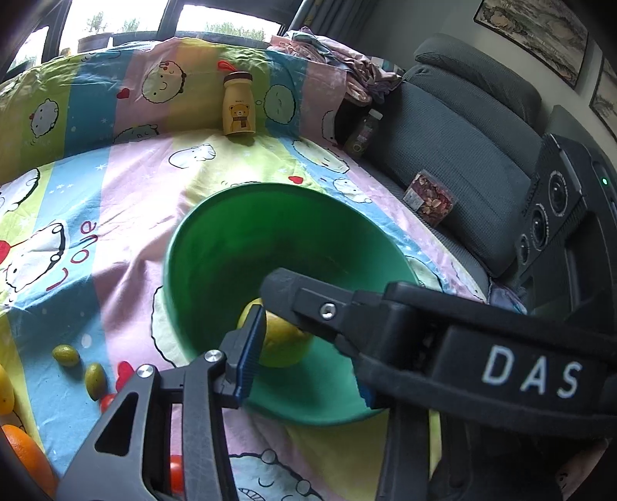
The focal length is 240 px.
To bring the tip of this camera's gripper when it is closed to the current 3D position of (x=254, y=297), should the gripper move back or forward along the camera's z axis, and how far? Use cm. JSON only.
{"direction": "forward", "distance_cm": 7.4}

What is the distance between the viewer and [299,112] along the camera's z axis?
54.7cm

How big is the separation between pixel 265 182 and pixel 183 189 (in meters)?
0.112

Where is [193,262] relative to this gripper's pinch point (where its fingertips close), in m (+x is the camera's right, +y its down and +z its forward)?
(-0.089, -0.027, 0.037)

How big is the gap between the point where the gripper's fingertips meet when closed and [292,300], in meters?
0.051

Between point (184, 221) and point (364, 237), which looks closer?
point (184, 221)

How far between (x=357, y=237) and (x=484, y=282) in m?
0.490

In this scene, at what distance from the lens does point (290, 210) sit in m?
0.233

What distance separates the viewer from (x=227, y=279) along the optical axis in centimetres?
20.4

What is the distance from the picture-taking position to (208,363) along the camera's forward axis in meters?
0.071

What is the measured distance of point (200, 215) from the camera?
6.44 inches

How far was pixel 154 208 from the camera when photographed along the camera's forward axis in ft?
0.729

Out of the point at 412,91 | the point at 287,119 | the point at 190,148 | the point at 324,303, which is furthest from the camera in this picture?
the point at 412,91

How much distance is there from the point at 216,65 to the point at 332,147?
0.379 meters

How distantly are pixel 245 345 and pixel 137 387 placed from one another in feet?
0.148

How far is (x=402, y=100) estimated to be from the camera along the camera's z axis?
60.0 centimetres

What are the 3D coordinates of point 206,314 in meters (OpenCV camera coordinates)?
(-0.081, 0.049, 0.169)

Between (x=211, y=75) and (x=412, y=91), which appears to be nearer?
(x=211, y=75)

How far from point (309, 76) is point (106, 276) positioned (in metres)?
0.614

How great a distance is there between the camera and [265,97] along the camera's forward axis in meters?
0.456

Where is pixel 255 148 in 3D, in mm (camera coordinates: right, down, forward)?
(-102, -194, 406)

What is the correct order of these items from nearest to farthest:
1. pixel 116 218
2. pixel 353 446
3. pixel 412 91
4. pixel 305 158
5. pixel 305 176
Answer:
pixel 353 446 < pixel 116 218 < pixel 305 176 < pixel 305 158 < pixel 412 91

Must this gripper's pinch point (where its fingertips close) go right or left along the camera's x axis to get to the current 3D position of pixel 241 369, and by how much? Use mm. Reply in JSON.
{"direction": "left", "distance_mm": 23}

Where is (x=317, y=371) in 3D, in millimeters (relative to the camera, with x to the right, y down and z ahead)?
(6, 87, 157)

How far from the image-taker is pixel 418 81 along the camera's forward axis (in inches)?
25.04

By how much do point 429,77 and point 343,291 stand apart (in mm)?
953
